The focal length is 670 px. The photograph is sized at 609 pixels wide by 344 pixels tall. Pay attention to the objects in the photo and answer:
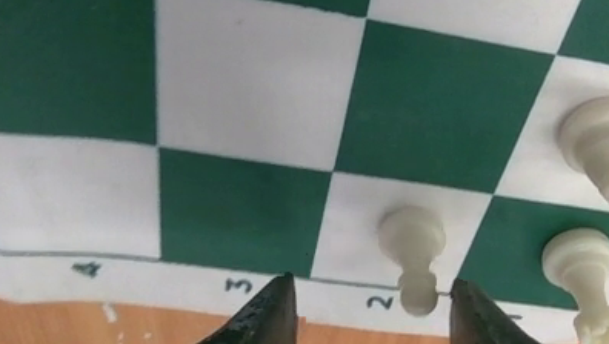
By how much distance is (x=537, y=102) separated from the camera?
0.430 ft

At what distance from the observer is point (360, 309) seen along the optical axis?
17.8 centimetres

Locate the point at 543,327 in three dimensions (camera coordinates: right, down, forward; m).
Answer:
(0.068, 0.044, 0.181)

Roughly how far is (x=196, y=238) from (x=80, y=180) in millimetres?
29

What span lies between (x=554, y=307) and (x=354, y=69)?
0.093 m

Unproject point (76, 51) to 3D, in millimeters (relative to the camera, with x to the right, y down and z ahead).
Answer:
(-41, -22, 129)

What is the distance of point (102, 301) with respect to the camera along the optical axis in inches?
7.13

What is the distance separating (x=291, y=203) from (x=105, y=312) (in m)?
0.068

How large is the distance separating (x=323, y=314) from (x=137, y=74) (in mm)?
83

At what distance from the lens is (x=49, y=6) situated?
123mm

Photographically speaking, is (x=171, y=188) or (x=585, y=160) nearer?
(x=585, y=160)

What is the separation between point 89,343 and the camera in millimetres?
194

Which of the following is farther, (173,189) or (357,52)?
(173,189)

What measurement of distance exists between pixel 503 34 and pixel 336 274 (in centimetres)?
7.5

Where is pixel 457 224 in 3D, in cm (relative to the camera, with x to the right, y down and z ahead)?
(3.7, 1.3, 15.5)

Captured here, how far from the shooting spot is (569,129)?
0.132 meters

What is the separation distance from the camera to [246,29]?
0.124 m

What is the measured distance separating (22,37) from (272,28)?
0.045 m

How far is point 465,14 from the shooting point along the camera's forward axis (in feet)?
0.392

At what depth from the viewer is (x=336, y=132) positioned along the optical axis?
0.139m
